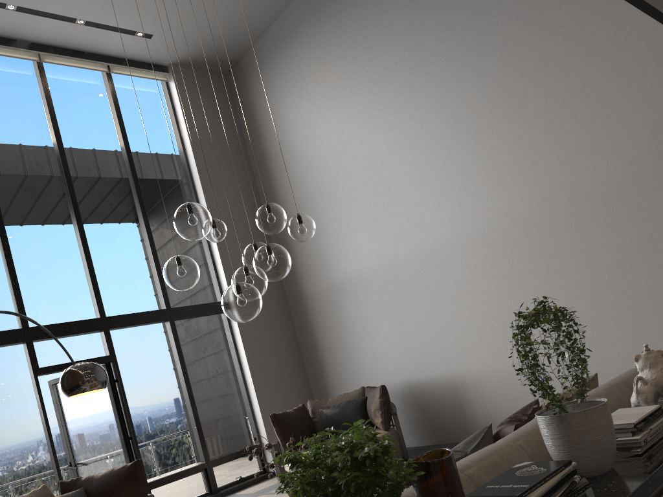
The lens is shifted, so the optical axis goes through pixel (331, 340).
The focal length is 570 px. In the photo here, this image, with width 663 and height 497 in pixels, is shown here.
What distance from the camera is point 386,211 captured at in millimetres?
6799

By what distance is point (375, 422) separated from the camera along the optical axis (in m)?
6.42

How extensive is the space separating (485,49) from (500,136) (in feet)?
2.83

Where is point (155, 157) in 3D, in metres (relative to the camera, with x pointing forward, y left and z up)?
(7.83, 2.44, 2.53)

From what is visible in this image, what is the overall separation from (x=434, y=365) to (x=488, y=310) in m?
0.99

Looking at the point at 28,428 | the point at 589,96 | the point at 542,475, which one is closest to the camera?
the point at 542,475

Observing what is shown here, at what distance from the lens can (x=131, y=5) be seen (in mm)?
6676

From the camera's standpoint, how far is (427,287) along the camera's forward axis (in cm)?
655

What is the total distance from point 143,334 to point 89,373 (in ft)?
11.1

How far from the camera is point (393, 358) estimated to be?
7099 mm

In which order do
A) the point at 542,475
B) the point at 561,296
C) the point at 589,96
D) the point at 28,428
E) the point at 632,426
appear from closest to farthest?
the point at 542,475 → the point at 632,426 → the point at 589,96 → the point at 561,296 → the point at 28,428

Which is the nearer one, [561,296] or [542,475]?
[542,475]

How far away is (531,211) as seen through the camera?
549 cm

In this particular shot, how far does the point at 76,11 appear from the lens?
6540 millimetres

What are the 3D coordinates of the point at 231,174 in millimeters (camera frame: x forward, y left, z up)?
(8285, 1462, 2433)

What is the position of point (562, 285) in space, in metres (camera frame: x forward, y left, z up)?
(5.38, -2.20, 0.53)

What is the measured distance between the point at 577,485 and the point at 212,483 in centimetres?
629

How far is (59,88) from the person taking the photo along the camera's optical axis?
716cm

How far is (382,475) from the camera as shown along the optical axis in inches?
39.8

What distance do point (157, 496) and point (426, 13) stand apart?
624 centimetres

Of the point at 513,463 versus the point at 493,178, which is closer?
the point at 513,463

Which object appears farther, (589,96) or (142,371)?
(142,371)

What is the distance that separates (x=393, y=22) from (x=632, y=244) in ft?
11.8
